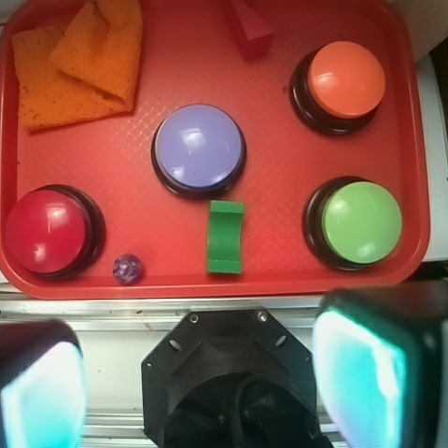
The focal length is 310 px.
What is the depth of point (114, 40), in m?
0.27
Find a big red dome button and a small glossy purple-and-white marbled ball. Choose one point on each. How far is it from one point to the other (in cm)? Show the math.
Big red dome button: at (48, 231), depth: about 24.8 cm
Small glossy purple-and-white marbled ball: at (126, 269), depth: about 26.0 cm
Gap in the image plane: about 7.0 cm
Depth gap = 26.0 - 24.8 = 1.2 cm
Distance = sqrt(gap in the image plane^2 + depth gap^2) = sqrt(7.0^2 + 1.2^2) = 7.1 cm
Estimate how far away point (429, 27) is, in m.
0.26
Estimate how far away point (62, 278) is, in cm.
27.4
